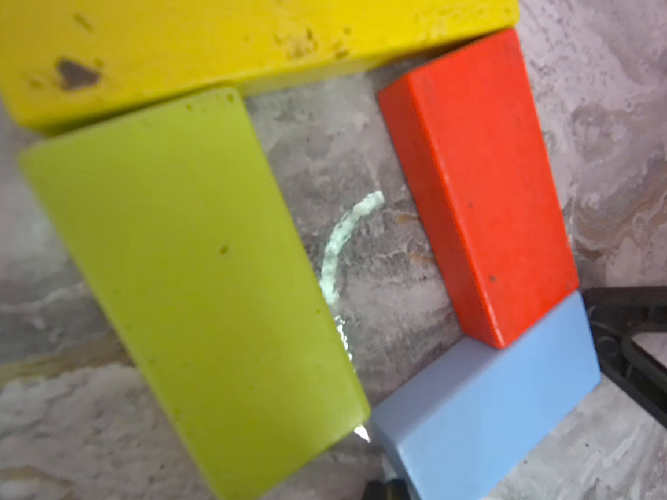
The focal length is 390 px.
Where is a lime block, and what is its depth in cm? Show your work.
Location: (195, 296)
Endpoints: (121, 118), (318, 454)
Apparent size = √((318 - 121)² + (454 - 118)²) = 389 px
Real size ≈ 6.0 cm
Depth = focal length × real size / apparent size = 390 × 6.0 / 389 = 6.0 cm
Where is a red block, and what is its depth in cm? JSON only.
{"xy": [484, 177], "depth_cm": 8.2}
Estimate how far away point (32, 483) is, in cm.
6.6
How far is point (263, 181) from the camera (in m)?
0.06
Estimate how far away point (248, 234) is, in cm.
6.3
